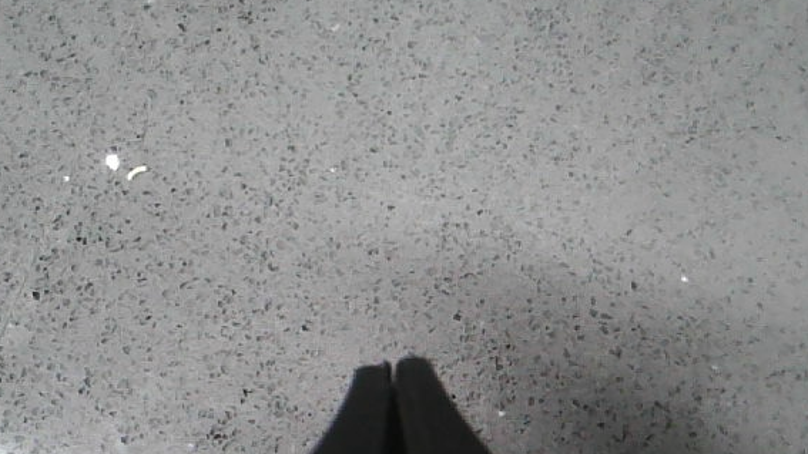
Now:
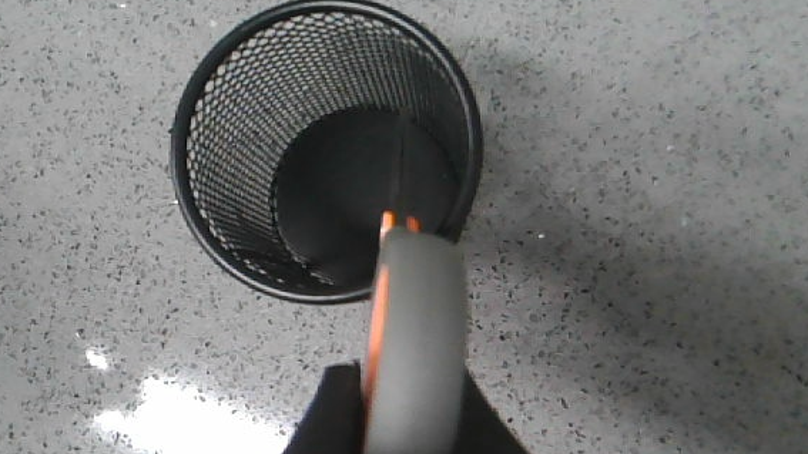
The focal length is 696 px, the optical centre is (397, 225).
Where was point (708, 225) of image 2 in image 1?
out of view
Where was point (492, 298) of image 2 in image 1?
out of view
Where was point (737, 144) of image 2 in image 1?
out of view
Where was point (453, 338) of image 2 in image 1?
moved
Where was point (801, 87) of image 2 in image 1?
out of view
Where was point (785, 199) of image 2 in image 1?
out of view
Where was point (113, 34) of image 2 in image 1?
out of view
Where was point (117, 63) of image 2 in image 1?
out of view
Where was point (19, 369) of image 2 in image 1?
out of view
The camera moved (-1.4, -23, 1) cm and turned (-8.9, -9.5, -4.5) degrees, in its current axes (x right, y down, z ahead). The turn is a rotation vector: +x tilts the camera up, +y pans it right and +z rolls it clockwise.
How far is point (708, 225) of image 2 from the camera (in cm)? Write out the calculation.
In image 1: out of view, so can't triangulate
Estimated depth ≈ 27.6 cm
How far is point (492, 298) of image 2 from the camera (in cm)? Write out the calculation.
In image 1: out of view, so can't triangulate
Estimated depth ≈ 28.0 cm
